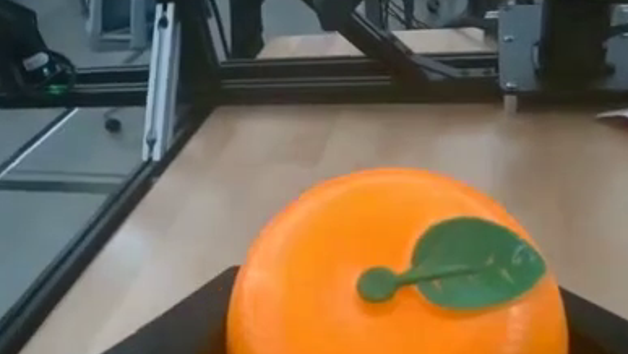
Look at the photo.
Prompt: Compared to the spot at x=377, y=210, how much farther from the lens is the spot at x=398, y=142 in mm? No need to be exact.
Response: 380 mm

Prompt: Work out how far the spot at x=135, y=353 is from the camera's viewpoint. Measure in mm. No need to be exact.
Response: 70 mm

Prompt: I want to know how far the spot at x=398, y=91 is from the camera. Measure in mm. No need to be exact.
Response: 509 mm

Prompt: The spot at x=398, y=91 is how far from the spot at x=343, y=353 in mm? No need to be exact.
Response: 462 mm

Prompt: Say the depth of the spot at x=343, y=353. Measure in mm. No need to be exact.
Response: 65 mm

Prompt: At what distance from the camera does the spot at x=93, y=164 appear in mm? No need to be exact.
Response: 2222 mm

Prompt: Between the spot at x=93, y=164 and the spot at x=98, y=172, what's the distance in mm? No need to be exact.
Response: 78 mm

Prompt: What's the distance from my viewpoint to the spot at x=98, y=172 in mm? No need to be exact.
Response: 2167 mm

